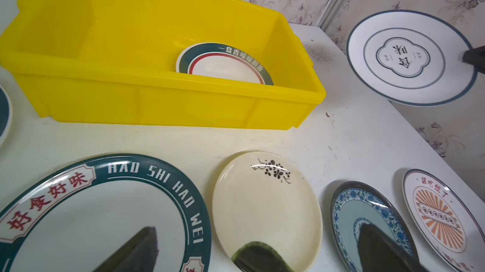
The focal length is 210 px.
A person stands in front of the camera, facing it. Which of their hands, left or right, is nearer to the white plate seen at x=404, y=48?

left

Was the camera aimed too far right to have the white plate seen at x=404, y=48 centred?

no

